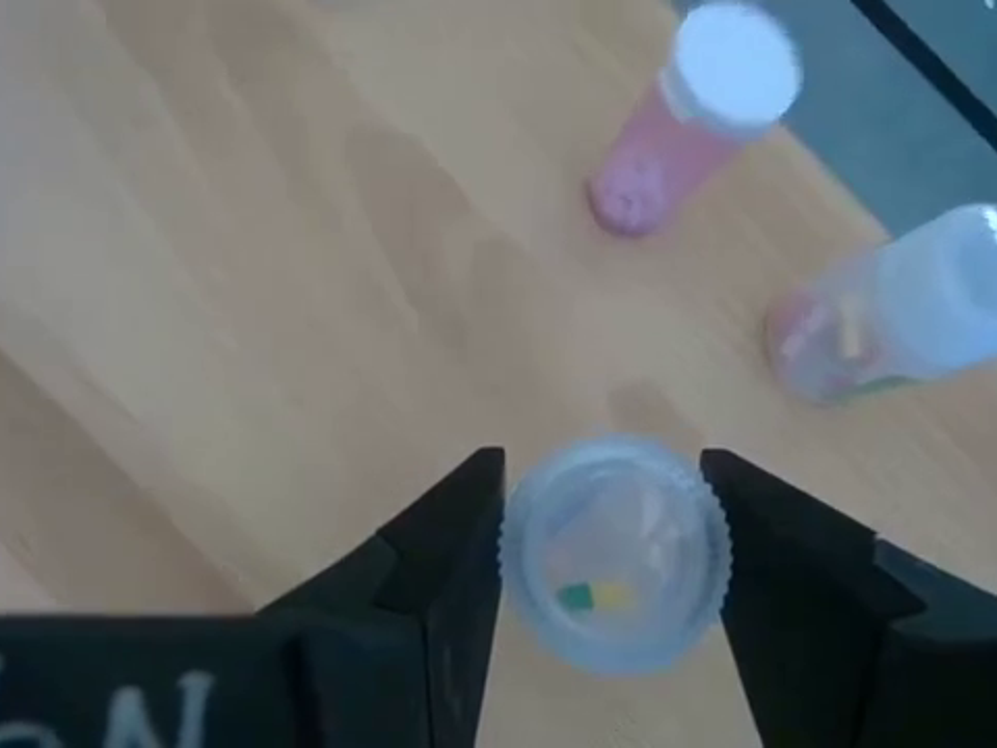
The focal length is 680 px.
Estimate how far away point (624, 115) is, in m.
0.199
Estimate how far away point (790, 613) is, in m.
0.075
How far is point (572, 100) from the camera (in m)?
0.196
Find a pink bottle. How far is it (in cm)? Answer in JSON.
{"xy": [725, 90], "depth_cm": 13.7}
